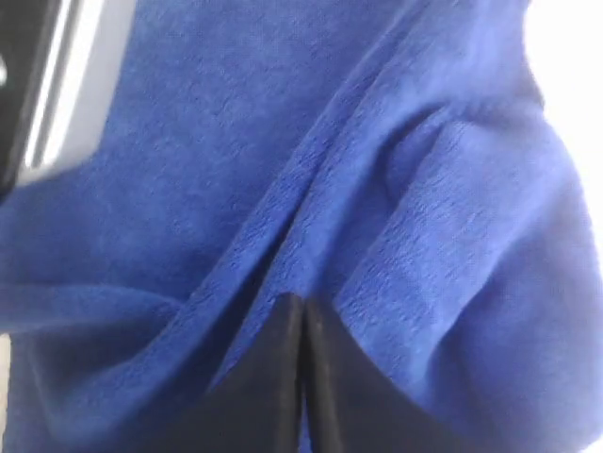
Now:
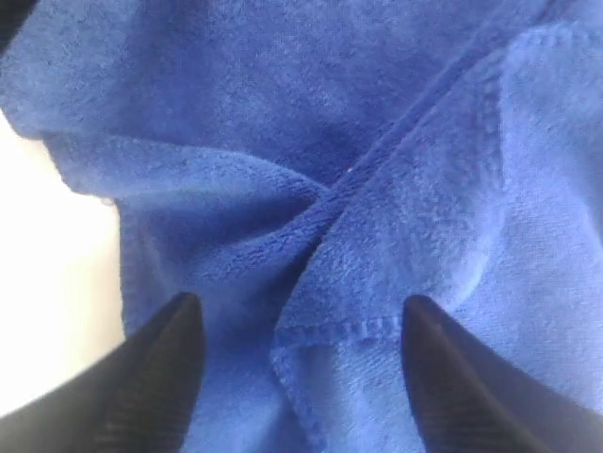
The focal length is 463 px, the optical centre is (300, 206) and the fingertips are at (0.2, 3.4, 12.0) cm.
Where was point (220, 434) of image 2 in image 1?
out of view
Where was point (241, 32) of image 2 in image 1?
[110, 179]
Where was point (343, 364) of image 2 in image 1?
out of view
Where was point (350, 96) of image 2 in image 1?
[211, 222]
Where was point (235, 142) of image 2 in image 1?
[109, 275]
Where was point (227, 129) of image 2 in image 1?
[103, 265]
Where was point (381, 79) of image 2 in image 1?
[235, 203]
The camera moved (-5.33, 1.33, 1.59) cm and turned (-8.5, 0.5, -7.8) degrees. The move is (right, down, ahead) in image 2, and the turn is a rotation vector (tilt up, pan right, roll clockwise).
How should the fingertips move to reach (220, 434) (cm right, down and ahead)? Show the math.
Match in image 1: out of view, so can't triangulate
Depth ≈ 15.5 cm
Right of the camera ≈ -2.6 cm
Down from the camera ≈ 7.5 cm
Offset = (right, down, depth) - fingertips = (-2.6, 7.5, 15.5) - (0.2, 3.4, 12.0) = (-2.8, 4.1, 3.5) cm
Between the fingers? no
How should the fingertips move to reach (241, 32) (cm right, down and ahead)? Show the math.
Match in image 1: (110, 179)
Lens distortion: small
With the camera's turn undone = (110, 179) rotated by (8.5, -0.5, 7.8) degrees = (111, 82)
Parallax in x = 111 - 241 = -130 px
Pixels from centre = 111 - 300 = -189 px
Depth = (focal length · move right - pixels from centre · move ahead) / parallax = (463 · (-5.33) - (-189) · 1.59) / (-130) = (-2467.79 - (-300.51)) / (-130) = -2167.28 / (-130) = 16.7 cm
Right of the camera = (x - centre x) · depth / focal length = (241 - 300) · 16.7 / 463 = -2.1 cm
Down from the camera = (y - centre y) · depth / focal length = (32 - 206) · 16.7 / 463 = -6.3 cm
Offset = (right, down, depth) - fingertips = (-2.1, -6.3, 16.7) - (0.2, 3.4, 12.0) = (-2.3, -9.7, 4.7) cm
Between the fingers? no
